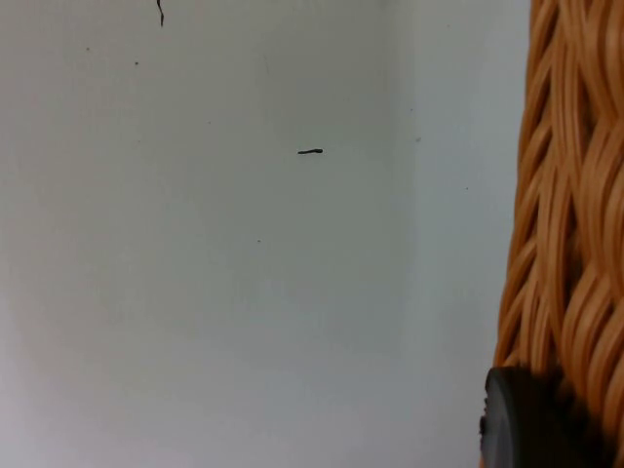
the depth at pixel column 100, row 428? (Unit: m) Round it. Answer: Depth: 0.32 meters.
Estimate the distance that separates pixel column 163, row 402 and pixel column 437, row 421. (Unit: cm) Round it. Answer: It comes to 18 centimeters.
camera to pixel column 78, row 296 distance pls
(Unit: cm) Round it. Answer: It's 30 centimeters away.
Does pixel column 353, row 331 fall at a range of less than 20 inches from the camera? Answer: yes
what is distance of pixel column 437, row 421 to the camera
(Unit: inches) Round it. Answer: Its depth is about 16 inches.
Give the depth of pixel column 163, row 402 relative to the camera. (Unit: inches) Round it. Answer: Somewhere near 13 inches.
